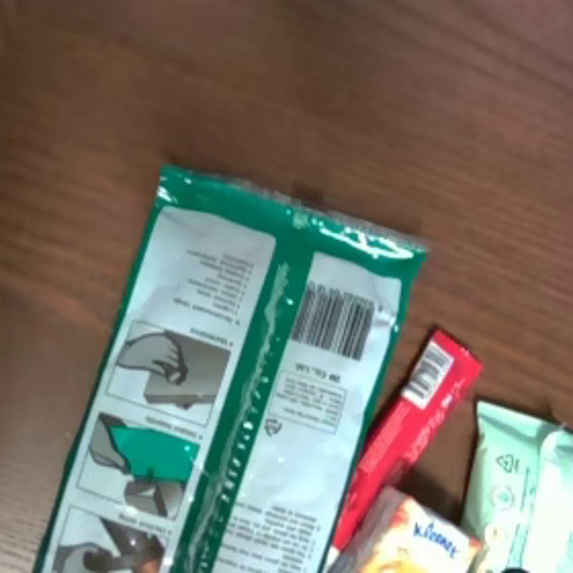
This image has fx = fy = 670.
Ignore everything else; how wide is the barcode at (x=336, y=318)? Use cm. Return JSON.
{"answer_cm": 3.4}
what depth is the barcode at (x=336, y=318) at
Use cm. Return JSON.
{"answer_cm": 32.8}
